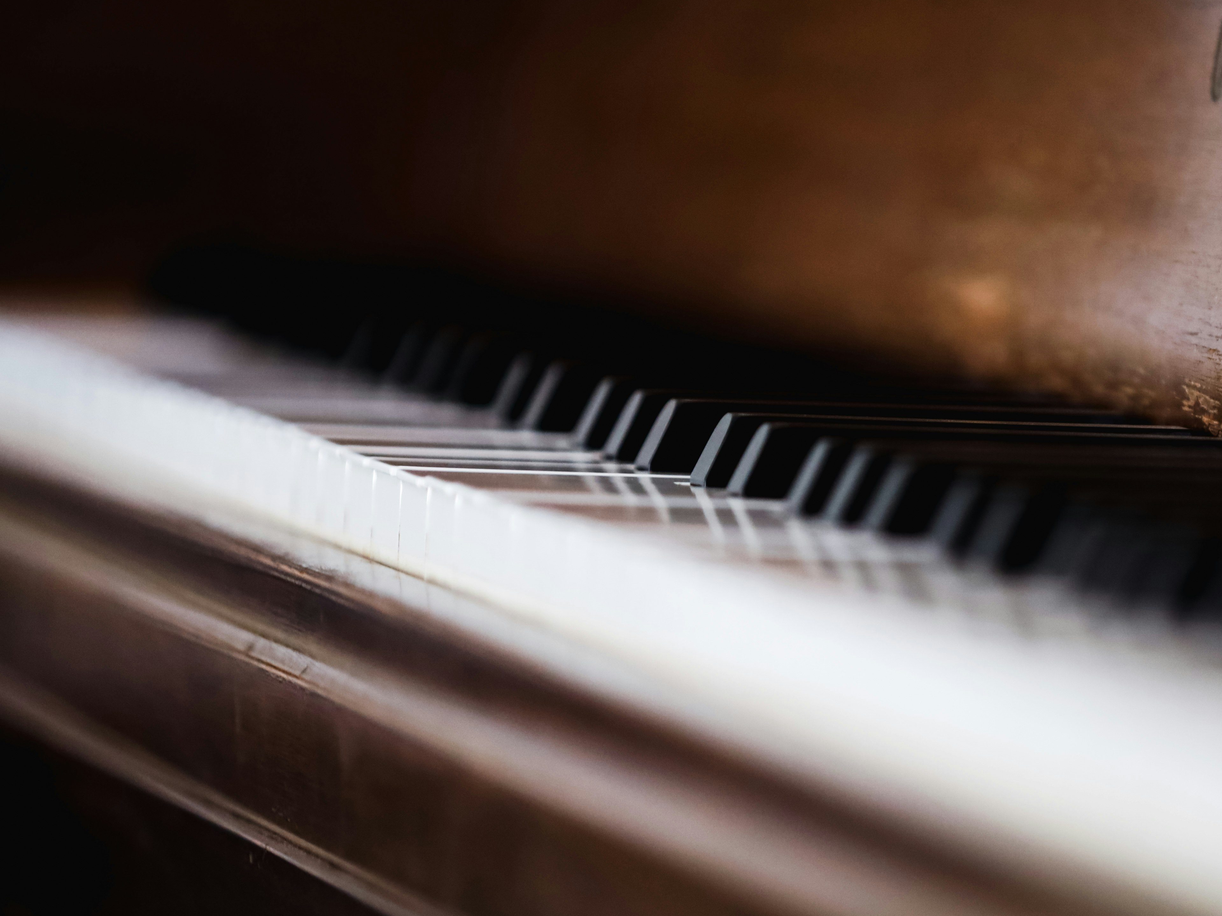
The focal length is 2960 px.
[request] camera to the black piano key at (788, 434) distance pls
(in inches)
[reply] 19.9 in, roughly.
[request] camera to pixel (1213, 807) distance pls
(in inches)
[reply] 14.3 in, roughly.
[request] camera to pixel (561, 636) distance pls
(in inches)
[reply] 18.6 in, roughly.
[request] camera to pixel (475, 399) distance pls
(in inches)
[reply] 23.7 in, roughly.
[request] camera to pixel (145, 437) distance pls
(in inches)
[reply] 24.4 in, roughly.
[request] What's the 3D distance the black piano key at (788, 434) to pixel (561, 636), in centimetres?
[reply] Looks like 5.8 cm.
